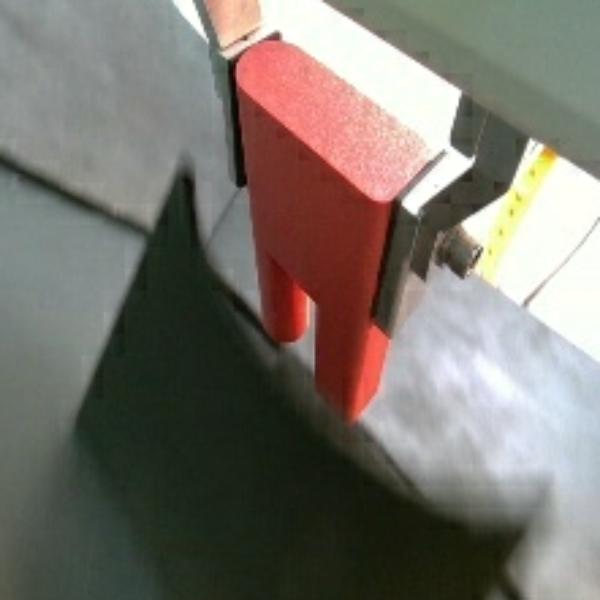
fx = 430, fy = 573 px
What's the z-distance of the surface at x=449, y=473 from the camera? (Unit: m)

About 0.304 m

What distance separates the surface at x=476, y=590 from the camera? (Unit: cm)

About 7.8 cm

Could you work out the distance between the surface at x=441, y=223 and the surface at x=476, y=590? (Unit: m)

About 0.060 m

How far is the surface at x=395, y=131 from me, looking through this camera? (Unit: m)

About 0.117 m

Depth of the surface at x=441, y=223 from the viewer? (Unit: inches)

About 4.1 in

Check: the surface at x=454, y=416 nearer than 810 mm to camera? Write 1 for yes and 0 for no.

1

